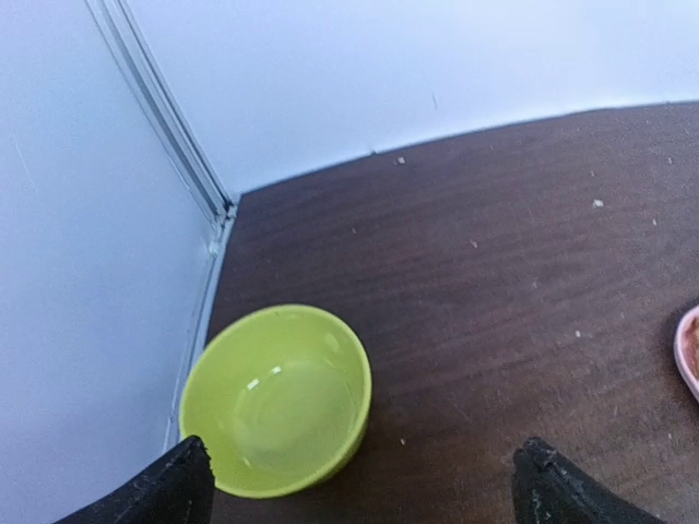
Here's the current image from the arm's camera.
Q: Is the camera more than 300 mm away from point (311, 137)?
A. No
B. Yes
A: B.
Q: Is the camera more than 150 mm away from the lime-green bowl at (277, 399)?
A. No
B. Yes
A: B.
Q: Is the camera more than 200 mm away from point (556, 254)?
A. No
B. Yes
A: B.
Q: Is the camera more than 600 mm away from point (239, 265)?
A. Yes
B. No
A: B.
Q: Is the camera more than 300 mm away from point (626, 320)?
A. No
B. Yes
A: A.
